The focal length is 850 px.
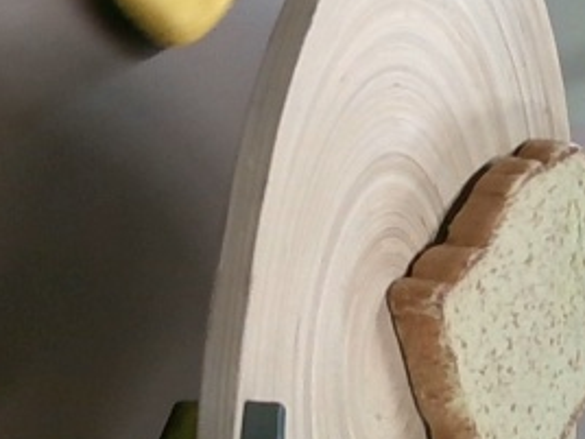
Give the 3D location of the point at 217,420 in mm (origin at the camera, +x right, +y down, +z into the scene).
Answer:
(-12, 33, 141)

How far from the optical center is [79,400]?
28.7 centimetres

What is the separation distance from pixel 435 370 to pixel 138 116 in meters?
0.147

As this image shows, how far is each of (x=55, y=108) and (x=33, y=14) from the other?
0.033 metres

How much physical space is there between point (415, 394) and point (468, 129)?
9.5cm

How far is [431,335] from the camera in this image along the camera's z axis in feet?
0.885

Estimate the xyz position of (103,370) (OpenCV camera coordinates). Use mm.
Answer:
(-66, 52, 298)

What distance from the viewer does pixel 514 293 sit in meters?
0.305

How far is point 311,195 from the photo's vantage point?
0.713 ft

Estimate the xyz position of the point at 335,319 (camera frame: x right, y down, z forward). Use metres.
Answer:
(0.012, 0.028, 0.239)

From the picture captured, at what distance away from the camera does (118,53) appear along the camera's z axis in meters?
0.319

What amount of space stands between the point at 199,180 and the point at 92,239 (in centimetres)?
7.1

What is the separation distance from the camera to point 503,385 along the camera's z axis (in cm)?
29.9

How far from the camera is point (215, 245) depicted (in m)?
0.364

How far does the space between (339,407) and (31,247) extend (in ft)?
0.365

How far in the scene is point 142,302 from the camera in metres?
0.319

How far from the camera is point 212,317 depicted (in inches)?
5.72
